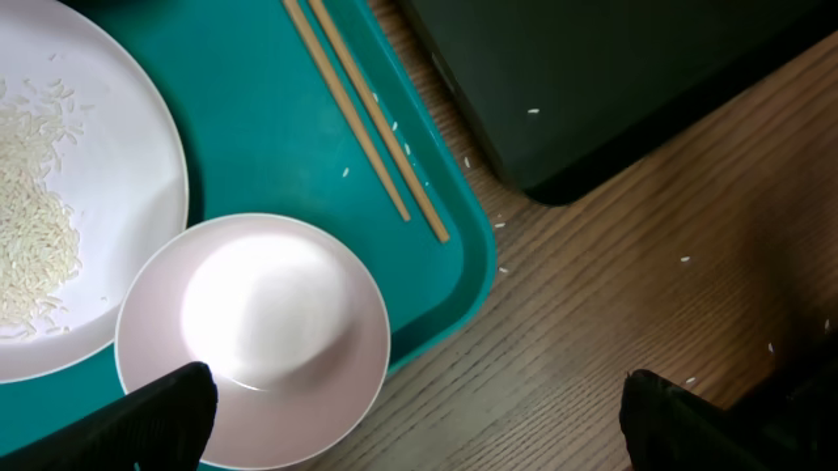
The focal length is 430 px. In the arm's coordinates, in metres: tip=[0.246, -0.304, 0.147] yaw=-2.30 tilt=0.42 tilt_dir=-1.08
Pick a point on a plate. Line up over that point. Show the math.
Plate: at (66, 196)
Spot straight below the gripper: (383, 294)
Gap right in the picture ≈ -0.157 m
Gap up in the picture ≈ 0.045 m
Picture right, in the arm's axes = (cos(yaw), sin(yaw)) = (cos(-2.30), sin(-2.30)) = (-0.666, -0.746)
Picture up, in the arm's axes = (-sin(yaw), cos(yaw)) = (0.746, -0.666)
Move = gap right × picture right + gap up × picture up = -0.157 × (-0.666, -0.746) + 0.045 × (0.746, -0.666) = (0.138, 0.087) m
New position = tip + move = (0.246, -0.304) + (0.138, 0.087) = (0.384, -0.217) m
Length of the move = √(0.138² + 0.087²) = 0.163 m
Lined up before the move (within 0.02 m)? 0.163 ≥ 0.02, so no
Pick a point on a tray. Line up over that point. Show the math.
Tray: at (249, 118)
Spot straight below the gripper: (383, 294)
Gap right in the picture ≈ -0.069 m
Gap up in the picture ≈ 0.088 m
Picture right, in the arm's axes = (cos(yaw), sin(yaw)) = (cos(-2.30), sin(-2.30)) = (-0.666, -0.746)
Picture up, in the arm's axes = (-sin(yaw), cos(yaw)) = (0.746, -0.666)
Move = gap right × picture right + gap up × picture up = -0.069 × (-0.666, -0.746) + 0.088 × (0.746, -0.666) = (0.112, -0.007) m
New position = tip + move = (0.246, -0.304) + (0.112, -0.007) = (0.358, -0.311) m
Length of the move = √(0.112² + (-0.007)²) = 0.112 m
Lined up before the move (within 0.02 m)? 0.112 ≥ 0.02, so no
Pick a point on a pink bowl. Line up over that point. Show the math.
Pink bowl: at (262, 332)
Spot straight below the gripper: (383, 294)
Gap right in the picture ≈ -0.063 m
Gap up in the picture ≈ -0.028 m
Picture right, in the arm's axes = (cos(yaw), sin(yaw)) = (cos(-2.30), sin(-2.30)) = (-0.666, -0.746)
Picture up, in the arm's axes = (-sin(yaw), cos(yaw)) = (0.746, -0.666)
Move = gap right × picture right + gap up × picture up = -0.063 × (-0.666, -0.746) + (-0.028) × (0.746, -0.666) = (0.021, 0.066) m
New position = tip + move = (0.246, -0.304) + (0.021, 0.066) = (0.267, -0.238) m
Length of the move = √(0.021² + 0.066²) = 0.069 m
Lined up before the move (within 0.02 m)? 0.069 ≥ 0.02, so no
